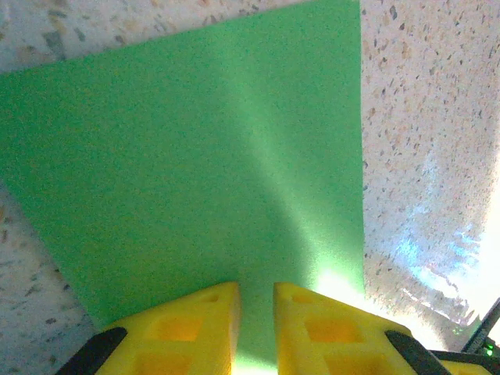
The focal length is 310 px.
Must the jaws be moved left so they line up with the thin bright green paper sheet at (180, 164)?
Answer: yes
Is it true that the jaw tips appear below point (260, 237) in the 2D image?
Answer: yes
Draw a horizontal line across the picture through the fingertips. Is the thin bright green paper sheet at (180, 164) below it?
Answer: no
